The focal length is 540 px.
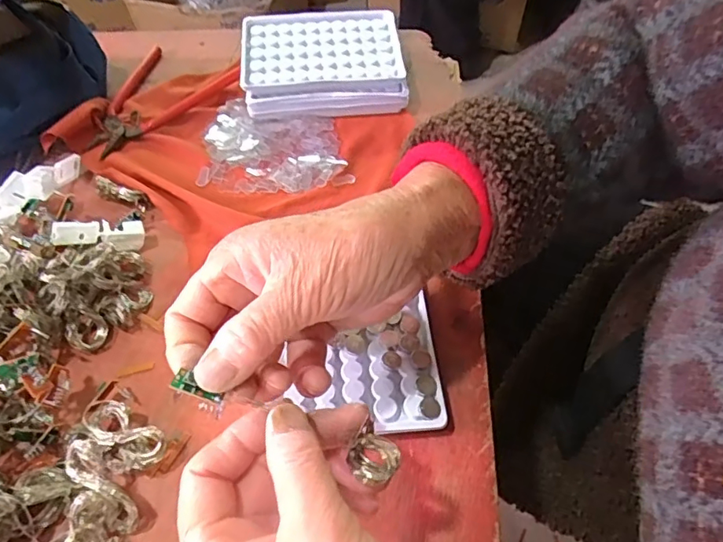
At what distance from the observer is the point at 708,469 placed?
8.08 inches

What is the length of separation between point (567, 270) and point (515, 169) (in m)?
0.237

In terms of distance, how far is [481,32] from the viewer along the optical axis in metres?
1.314

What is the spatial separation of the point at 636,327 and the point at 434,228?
179mm

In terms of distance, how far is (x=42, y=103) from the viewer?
0.438 meters

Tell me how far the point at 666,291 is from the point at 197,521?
0.229 metres

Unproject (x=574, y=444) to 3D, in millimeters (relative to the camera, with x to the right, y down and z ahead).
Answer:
(146, 119, 373)

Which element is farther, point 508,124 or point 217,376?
point 508,124

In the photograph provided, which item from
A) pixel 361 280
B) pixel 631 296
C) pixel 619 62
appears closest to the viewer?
pixel 361 280

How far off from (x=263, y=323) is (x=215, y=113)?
30.2cm

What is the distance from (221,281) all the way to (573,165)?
181mm

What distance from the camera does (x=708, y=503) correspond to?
0.662 feet

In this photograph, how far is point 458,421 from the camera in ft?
0.954

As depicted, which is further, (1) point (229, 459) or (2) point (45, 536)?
(2) point (45, 536)

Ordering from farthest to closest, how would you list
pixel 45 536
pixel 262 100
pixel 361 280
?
pixel 262 100, pixel 45 536, pixel 361 280

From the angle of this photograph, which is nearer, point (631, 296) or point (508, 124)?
point (508, 124)

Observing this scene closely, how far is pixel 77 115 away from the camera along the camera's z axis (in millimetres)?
436

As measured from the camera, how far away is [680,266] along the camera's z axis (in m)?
0.266

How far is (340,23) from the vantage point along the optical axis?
0.470 metres

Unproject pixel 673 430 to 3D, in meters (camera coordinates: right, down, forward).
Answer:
(0.127, 0.065, 0.222)

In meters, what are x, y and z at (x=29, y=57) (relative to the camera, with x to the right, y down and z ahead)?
(-0.264, -0.169, 0.421)

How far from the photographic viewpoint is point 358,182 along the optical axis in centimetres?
40.4

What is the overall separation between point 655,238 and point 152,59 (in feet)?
1.532
